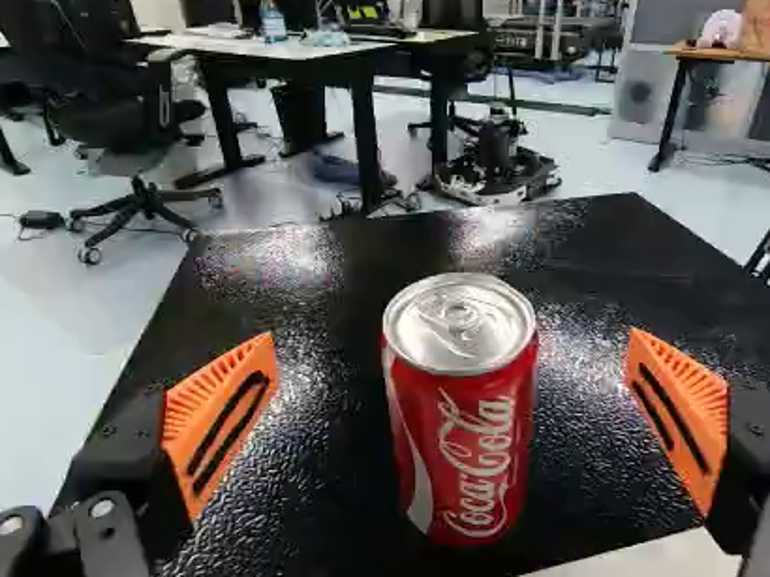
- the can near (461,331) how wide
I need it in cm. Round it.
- I'd put it at 5 cm.
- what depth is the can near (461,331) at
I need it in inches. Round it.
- Its depth is about 6 in.
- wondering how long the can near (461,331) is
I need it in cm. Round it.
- Somewhere around 11 cm.
